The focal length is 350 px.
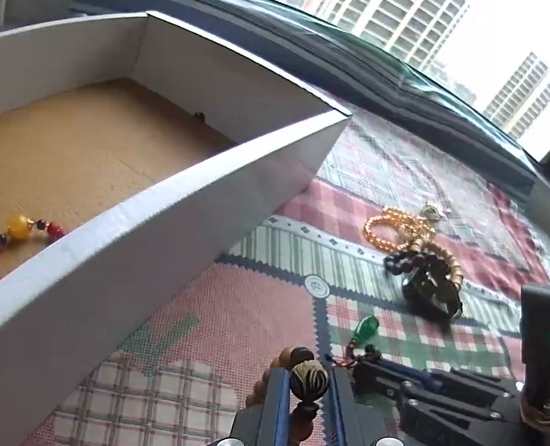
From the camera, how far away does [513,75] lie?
2.590 feet

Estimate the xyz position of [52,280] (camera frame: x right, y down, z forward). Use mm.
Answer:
(-76, 16, 102)

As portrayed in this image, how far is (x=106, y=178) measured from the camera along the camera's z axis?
28.6 cm

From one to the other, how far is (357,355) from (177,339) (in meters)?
0.140

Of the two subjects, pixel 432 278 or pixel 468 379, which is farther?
pixel 432 278

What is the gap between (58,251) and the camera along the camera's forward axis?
0.363ft

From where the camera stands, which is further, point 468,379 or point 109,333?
point 468,379

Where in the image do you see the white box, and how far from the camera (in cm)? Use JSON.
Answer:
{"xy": [171, 231], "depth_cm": 16.8}

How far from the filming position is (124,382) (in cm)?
17.5

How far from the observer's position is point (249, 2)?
0.608 metres

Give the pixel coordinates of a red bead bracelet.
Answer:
(16, 242)

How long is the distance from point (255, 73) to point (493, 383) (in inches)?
14.21

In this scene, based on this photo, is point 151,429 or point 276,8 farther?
point 276,8

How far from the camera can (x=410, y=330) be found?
0.303 m

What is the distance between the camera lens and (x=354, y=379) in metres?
0.228

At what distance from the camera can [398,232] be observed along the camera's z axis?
0.412 m

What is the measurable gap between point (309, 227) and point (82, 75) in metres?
0.334

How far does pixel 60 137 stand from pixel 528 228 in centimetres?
96.4

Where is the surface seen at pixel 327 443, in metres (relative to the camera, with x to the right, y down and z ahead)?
(0.032, 0.139, 0.191)
